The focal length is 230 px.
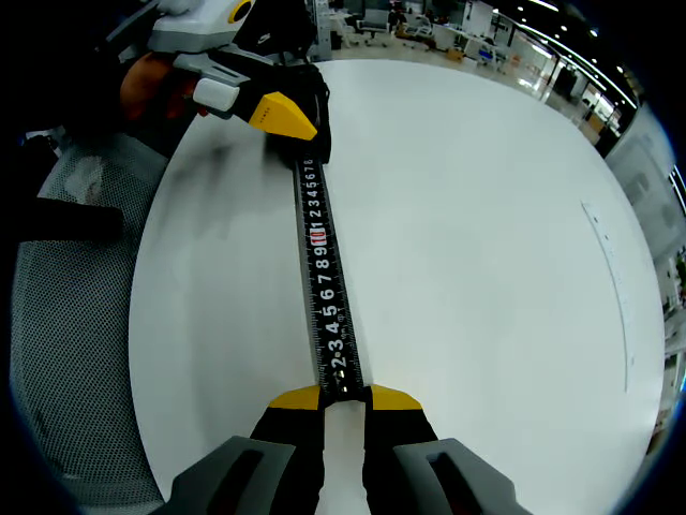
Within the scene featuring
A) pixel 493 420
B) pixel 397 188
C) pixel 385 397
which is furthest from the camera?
pixel 397 188

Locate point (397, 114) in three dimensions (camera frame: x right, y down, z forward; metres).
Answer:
(0.061, -0.189, 0.217)

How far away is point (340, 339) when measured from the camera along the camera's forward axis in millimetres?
116

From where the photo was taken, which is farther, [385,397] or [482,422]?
[482,422]

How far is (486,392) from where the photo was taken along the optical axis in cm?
12.1

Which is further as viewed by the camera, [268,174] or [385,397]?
[268,174]

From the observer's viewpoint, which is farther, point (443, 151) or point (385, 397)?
point (443, 151)

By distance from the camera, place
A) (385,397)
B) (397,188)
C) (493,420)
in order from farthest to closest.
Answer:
(397,188) → (493,420) → (385,397)

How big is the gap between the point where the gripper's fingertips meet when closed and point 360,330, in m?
0.030

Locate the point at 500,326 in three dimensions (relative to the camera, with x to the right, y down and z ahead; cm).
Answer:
(11.3, 3.9, 13.6)

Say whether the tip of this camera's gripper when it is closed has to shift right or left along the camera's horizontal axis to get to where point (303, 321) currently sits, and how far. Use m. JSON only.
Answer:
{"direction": "left", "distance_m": 0.031}

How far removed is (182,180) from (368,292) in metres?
0.239

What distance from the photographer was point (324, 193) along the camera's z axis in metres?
0.156

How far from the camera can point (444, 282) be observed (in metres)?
0.148

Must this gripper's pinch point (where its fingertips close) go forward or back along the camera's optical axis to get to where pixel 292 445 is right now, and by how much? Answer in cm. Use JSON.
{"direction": "back", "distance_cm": 7.1}

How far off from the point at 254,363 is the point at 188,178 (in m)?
0.214

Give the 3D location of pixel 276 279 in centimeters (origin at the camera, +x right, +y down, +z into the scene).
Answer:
(-4.8, 0.4, 15.2)

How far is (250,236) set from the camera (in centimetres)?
16.4

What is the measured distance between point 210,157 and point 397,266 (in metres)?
0.239

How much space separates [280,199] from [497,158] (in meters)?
0.243

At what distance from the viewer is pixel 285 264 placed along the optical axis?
155mm

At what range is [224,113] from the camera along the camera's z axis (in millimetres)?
127

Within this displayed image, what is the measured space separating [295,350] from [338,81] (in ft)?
1.183

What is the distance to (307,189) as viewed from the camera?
156mm

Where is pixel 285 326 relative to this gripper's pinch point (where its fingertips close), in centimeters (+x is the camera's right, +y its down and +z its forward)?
(-4.2, -2.8, 1.5)

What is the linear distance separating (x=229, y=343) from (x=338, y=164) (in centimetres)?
17.0

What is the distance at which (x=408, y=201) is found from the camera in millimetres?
171
